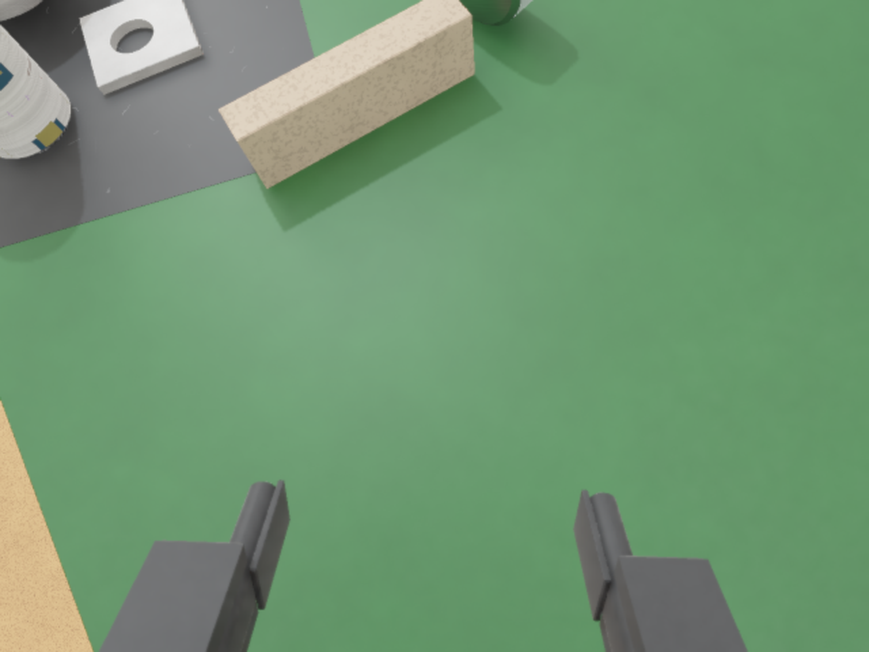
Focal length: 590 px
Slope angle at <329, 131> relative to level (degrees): 90
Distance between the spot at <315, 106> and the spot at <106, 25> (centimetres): 22.8
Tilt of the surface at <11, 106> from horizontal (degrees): 90
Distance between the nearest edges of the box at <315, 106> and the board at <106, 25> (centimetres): 11.0
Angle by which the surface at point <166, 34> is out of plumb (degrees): 90
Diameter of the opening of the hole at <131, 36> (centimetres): 3.5
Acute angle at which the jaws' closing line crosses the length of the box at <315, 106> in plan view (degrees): 33
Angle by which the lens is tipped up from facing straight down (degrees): 22
